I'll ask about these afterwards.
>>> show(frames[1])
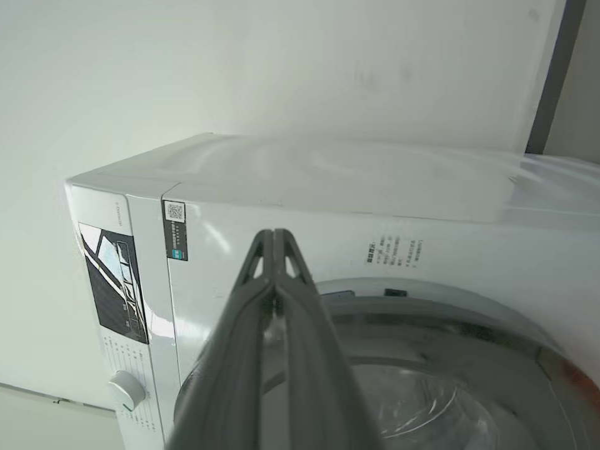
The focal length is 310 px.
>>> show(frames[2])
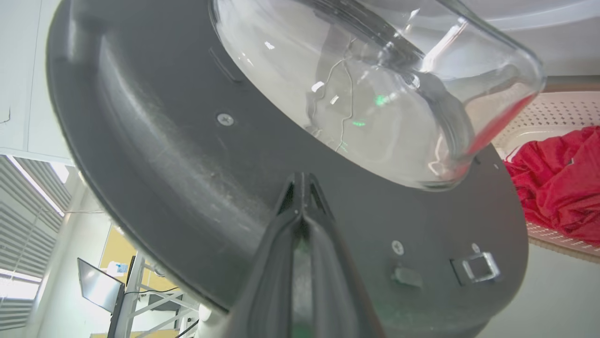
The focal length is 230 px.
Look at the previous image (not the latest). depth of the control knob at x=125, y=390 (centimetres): 40
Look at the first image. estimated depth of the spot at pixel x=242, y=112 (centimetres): 85
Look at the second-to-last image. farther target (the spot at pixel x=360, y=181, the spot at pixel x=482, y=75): spot at pixel x=482, y=75
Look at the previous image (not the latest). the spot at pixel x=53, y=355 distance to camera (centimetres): 133
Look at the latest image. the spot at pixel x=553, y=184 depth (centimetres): 36
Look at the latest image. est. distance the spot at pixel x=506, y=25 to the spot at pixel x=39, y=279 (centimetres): 455
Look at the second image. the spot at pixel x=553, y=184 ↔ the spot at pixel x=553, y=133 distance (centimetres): 14
